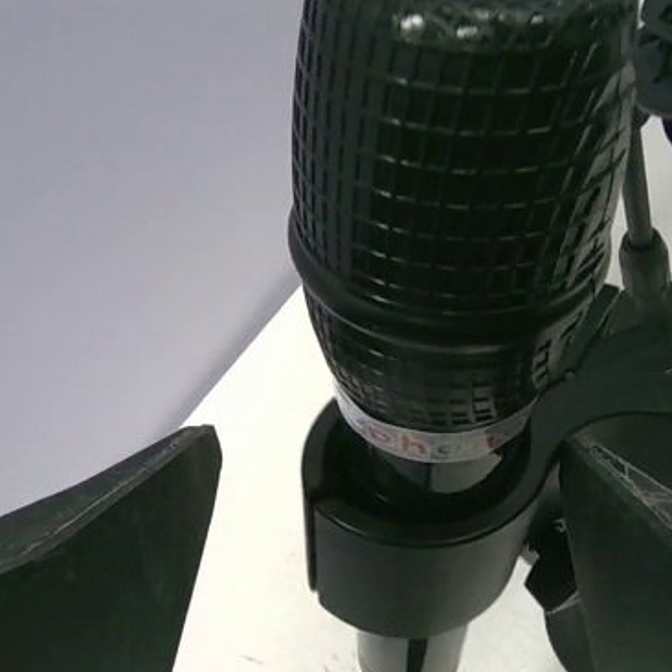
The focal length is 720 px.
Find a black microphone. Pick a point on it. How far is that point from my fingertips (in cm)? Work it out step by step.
Where the fingertips would meet: at (385, 451), depth ≈ 14.9 cm
Black microphone: at (463, 74), depth ≈ 8.1 cm
Ahead = object depth - fingertip depth = 8.1 - 14.9 = -6.8 cm
Right of the fingertips ≈ 1.1 cm
Down from the fingertips ≈ -5.0 cm
Straight-line distance = sqrt(ahead^2 + right^2 + down^2) = sqrt((-6.8)^2 + 1.1^2 + (-5.0)^2) = 8.5 cm
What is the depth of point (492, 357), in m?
0.109
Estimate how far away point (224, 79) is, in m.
0.481
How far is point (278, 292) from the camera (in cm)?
61.8
